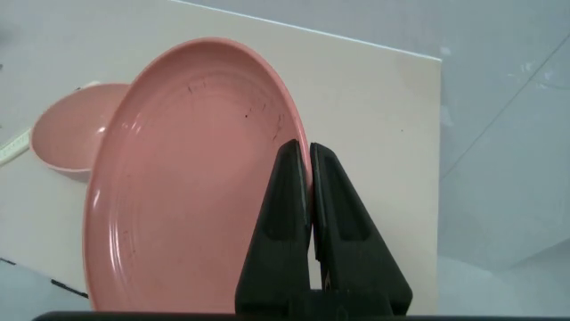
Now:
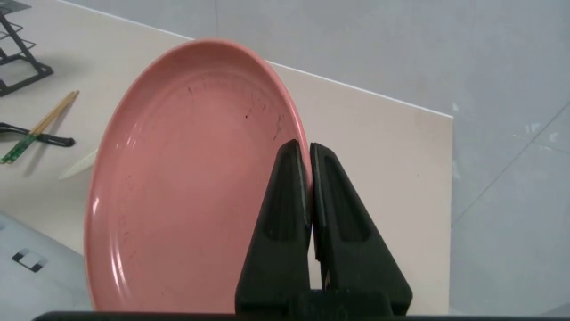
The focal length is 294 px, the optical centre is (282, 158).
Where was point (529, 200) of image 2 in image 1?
[524, 144]
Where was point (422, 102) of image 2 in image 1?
[407, 45]
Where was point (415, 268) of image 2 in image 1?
[400, 235]
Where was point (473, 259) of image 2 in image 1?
[465, 208]
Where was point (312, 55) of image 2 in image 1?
[278, 0]
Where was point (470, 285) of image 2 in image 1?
[462, 233]
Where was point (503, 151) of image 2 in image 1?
[497, 93]
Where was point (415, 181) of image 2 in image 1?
[400, 136]
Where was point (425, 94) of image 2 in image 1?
[409, 35]
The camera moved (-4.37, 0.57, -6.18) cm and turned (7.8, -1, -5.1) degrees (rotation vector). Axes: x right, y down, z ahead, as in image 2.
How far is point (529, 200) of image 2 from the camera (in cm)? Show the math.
Match in image 1: (524, 144)
Lens distortion: small
Without the rotation = (524, 144) rotated by (-7.8, 1, 5.1) degrees = (533, 206)
Shift in y = 206 − 200 = 6 px, too small to triangulate
Estimated depth ≈ 72.5 cm
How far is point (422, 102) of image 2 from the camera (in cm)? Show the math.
Match in image 1: (407, 45)
Lens distortion: small
Without the rotation = (407, 45) rotated by (-7.8, 1, 5.1) degrees = (416, 99)
Shift in x = 416 − 422 = -6 px, too small to triangulate
Estimated depth ≈ 67.4 cm
